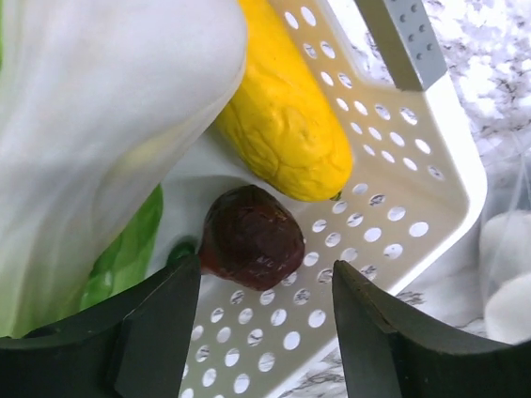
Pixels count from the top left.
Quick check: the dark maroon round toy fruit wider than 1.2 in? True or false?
true

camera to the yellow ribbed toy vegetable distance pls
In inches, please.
5.7 in

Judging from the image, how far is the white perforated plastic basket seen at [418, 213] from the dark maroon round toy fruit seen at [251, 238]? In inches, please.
3.0 in

